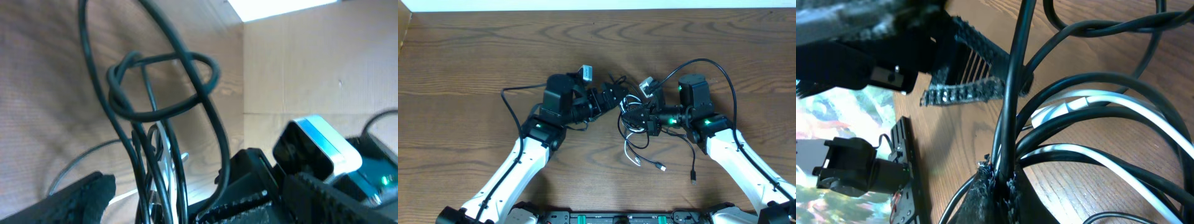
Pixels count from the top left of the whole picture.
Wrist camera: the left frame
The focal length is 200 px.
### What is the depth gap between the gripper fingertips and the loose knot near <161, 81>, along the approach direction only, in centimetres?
31.0

